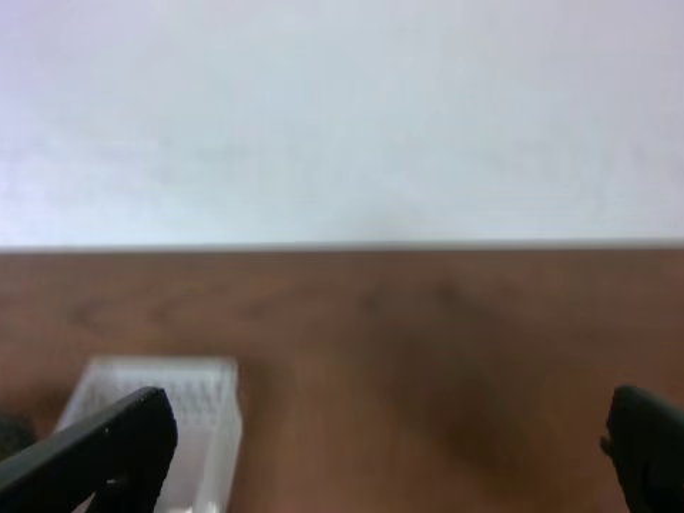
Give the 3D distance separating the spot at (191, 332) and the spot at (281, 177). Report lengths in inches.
~8 in
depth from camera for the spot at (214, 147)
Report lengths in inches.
~19 in
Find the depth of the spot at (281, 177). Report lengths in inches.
~20 in
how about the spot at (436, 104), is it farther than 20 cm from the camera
yep
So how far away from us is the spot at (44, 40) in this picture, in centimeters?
~42 cm
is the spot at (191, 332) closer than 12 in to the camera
nope
